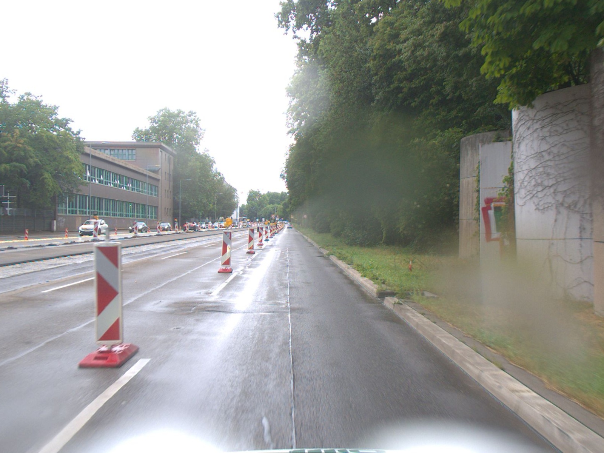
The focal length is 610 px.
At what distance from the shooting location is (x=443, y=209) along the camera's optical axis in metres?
25.8

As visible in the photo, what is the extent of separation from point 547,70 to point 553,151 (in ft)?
5.90

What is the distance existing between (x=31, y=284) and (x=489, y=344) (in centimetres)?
1127

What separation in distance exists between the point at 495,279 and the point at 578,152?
5108mm

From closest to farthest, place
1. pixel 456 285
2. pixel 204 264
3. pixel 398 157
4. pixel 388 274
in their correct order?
pixel 456 285, pixel 388 274, pixel 204 264, pixel 398 157

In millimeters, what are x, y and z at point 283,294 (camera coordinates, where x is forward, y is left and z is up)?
(13120, 395, -1397)

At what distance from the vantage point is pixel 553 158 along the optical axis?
42.8ft

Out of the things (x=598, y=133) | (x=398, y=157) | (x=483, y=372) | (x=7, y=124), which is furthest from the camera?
(x=7, y=124)

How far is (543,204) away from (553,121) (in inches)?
67.1

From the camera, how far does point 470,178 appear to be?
22.9 metres

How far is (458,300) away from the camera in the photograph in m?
11.3

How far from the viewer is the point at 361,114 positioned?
35.0 meters

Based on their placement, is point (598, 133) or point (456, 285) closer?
point (598, 133)

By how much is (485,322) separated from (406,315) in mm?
1574

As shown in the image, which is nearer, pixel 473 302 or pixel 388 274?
pixel 473 302

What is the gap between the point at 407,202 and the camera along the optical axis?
81.6ft

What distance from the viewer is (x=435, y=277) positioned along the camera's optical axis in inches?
593

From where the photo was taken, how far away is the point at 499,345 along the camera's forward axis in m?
7.18

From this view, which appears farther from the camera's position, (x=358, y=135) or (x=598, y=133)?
(x=358, y=135)

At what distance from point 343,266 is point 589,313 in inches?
469

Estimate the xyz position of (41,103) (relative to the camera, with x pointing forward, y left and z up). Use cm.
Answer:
(6567, 2800, 1262)

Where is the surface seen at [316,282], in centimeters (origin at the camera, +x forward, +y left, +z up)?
(1606, -38, -140)

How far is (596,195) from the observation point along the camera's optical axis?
400 inches
